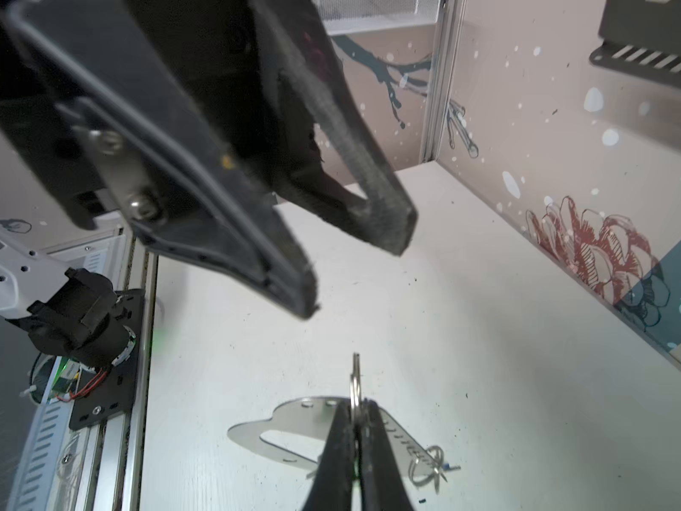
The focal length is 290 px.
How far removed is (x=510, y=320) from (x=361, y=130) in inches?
18.94

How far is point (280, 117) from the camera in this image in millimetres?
101

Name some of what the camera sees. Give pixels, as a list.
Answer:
- flat silvery plate (295,420)
- small ring (355,386)

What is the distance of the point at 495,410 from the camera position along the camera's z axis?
0.37 m

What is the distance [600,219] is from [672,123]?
0.15 metres

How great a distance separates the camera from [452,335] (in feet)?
1.46

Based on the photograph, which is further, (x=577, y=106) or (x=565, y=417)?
(x=577, y=106)

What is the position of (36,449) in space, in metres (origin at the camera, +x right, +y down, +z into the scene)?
(-0.383, 0.230, 0.392)

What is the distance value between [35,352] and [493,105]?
0.93 metres

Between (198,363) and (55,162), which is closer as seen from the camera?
(55,162)

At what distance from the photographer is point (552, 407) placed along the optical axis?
36.6 centimetres

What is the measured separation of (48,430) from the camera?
406 millimetres

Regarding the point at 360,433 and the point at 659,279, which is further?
the point at 659,279

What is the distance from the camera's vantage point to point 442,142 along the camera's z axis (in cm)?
78.4

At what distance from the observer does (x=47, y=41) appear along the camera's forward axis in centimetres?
5.9

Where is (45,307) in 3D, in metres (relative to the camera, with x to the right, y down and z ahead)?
(-0.332, 0.054, 0.347)

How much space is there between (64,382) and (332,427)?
54.7cm

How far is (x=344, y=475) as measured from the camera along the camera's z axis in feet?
0.22
